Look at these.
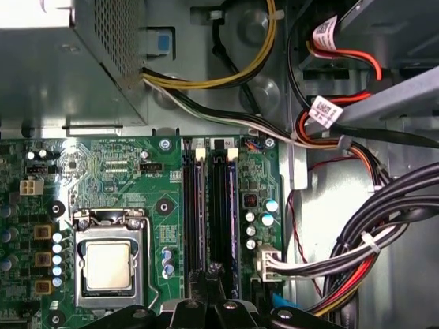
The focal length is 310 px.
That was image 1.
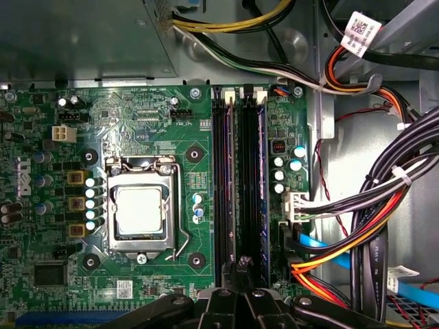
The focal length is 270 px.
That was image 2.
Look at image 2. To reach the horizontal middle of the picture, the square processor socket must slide right.
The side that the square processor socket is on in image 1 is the left.
